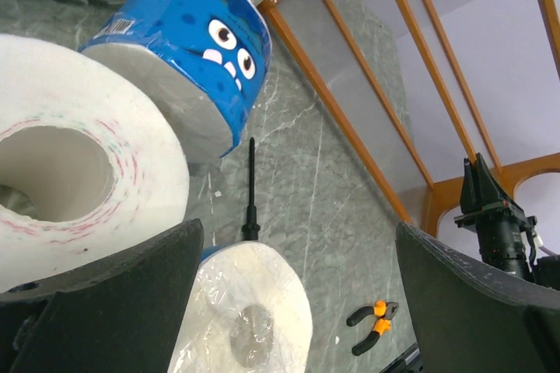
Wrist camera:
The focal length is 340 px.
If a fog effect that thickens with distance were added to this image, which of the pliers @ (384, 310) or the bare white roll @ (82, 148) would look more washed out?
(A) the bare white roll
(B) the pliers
(B) the pliers
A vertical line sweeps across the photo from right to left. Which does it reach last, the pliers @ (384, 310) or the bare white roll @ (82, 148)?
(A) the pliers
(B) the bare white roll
(B) the bare white roll
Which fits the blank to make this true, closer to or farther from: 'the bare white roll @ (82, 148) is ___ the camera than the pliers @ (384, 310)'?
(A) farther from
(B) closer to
(B) closer to
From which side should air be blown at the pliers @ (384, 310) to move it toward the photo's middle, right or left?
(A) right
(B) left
(A) right
